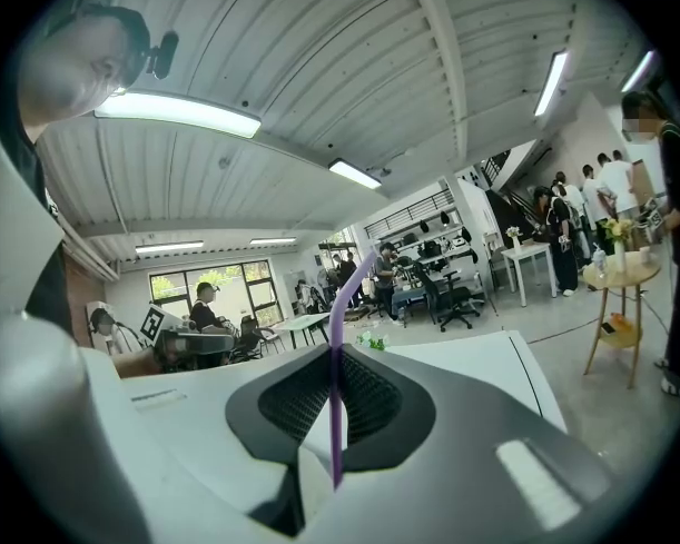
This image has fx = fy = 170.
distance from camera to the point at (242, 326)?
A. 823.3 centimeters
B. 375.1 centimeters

B. 375.1 centimeters

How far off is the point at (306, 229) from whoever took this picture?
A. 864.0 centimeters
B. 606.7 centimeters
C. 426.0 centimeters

C. 426.0 centimeters

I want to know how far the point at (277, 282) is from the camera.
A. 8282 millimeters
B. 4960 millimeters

B. 4960 millimeters

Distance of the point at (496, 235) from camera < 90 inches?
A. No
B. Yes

A. No

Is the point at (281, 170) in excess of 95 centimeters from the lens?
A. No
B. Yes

B. Yes

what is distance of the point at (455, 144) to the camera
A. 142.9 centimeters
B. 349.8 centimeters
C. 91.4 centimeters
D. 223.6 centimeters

D. 223.6 centimeters

